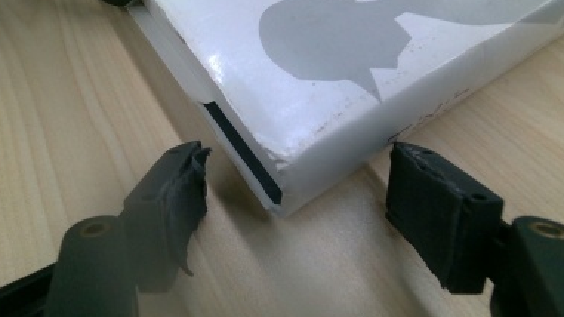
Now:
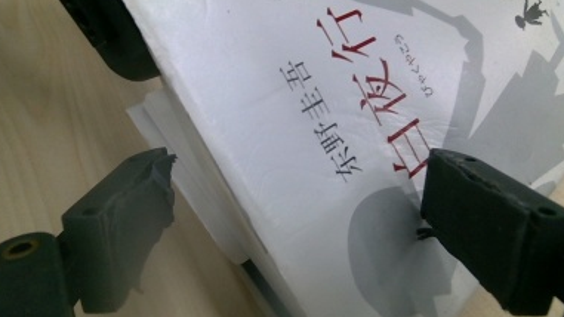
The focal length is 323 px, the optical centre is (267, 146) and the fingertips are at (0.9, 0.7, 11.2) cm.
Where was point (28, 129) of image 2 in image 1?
[20, 34]
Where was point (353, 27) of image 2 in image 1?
out of view
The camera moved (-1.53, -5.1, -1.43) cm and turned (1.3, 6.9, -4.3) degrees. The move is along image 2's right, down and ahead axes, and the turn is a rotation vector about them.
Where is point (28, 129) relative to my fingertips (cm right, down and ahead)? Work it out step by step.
In image 1: (20, 34)
Lens distortion: small
Without the rotation = (20, 34) rotated by (-1.3, -6.9, 4.3) degrees = (-35, 9)
Shift in y = 9 − 129 = -120 px
Pixels from centre = 9 − 146 = -137 px
Depth = (focal length × move down − pixels from centre × move ahead) ÷ shift = (323 × (-5.1) − (-137) × (-1.43)) ÷ (-120) = (-1647.3 − 195.91) ÷ (-120) = -1843.21 ÷ (-120) = 15.4 cm
Right of the camera = (x − centre x) × depth ÷ focal length = (28 − 267) × 15.4 ÷ 323 = -11.4 cm
Down from the camera = (y − centre y) × depth ÷ focal length = (129 − 146) × 15.4 ÷ 323 = -0.8 cm
Offset = (right, down, depth) − fingertips = (-11.4, -0.8, 15.4) − (0.9, 0.7, 11.2) = (-12.3, -1.5, 4.2) cm
If I closed now, would that point be between the fingertips? no
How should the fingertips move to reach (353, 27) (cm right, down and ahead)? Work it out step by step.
In image 1: out of view, so can't triangulate
Depth ≈ 10.5 cm
Right of the camera = (x − centre x) × depth ÷ focal length = (353 − 267) × 10.5 ÷ 323 = 2.8 cm
Down from the camera = (y − centre y) × depth ÷ focal length = (27 − 146) × 10.5 ÷ 323 = -3.9 cm
Offset = (right, down, depth) − fingertips = (2.8, -3.9, 10.5) − (0.9, 0.7, 11.2) = (1.9, -4.6, -0.7) cm
If I closed now, would that point be between the fingertips? no
